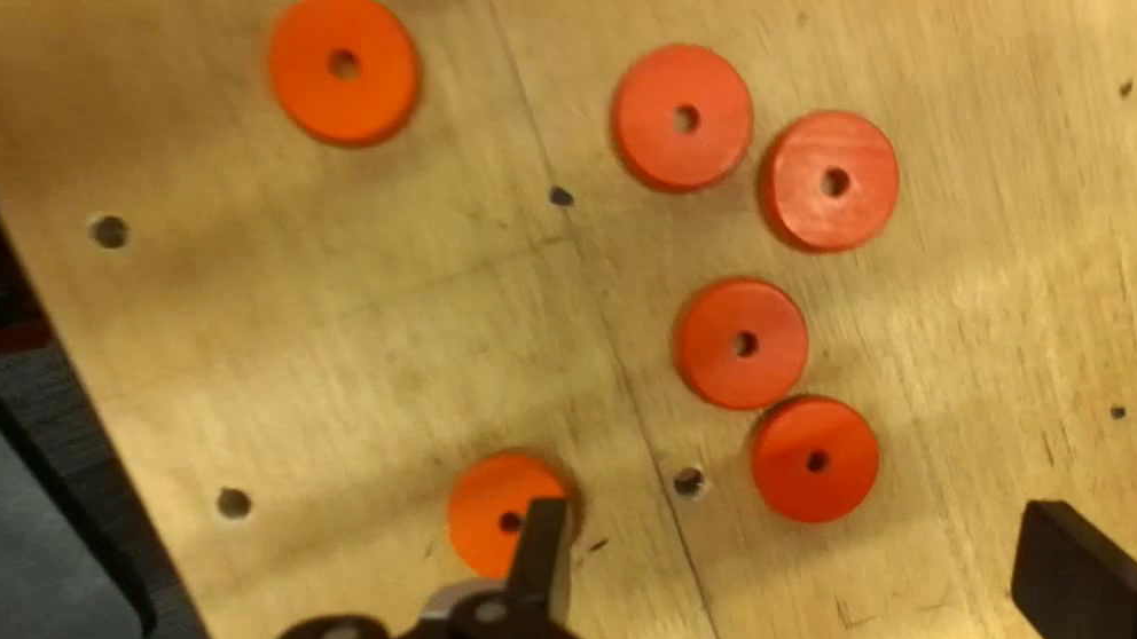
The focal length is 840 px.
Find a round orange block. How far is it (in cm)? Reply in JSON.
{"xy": [816, 450], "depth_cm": 24.0}
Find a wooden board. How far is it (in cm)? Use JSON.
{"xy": [358, 318], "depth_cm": 22.7}
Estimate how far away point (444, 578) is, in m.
0.245
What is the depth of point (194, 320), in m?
0.223
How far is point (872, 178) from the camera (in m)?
0.222
